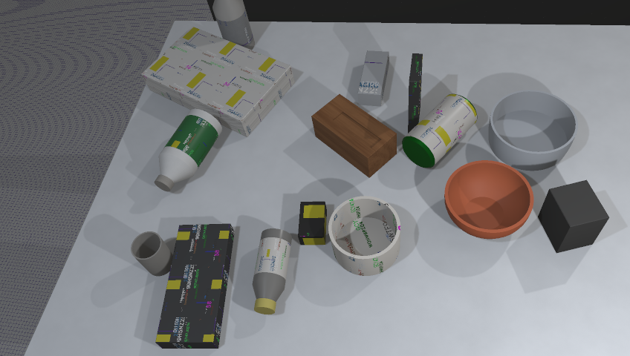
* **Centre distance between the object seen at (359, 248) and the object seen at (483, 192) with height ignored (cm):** 18.7
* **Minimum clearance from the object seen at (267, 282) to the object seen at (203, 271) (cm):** 4.6
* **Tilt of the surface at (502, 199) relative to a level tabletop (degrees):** 37
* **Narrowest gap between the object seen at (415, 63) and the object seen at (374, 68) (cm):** 5.3
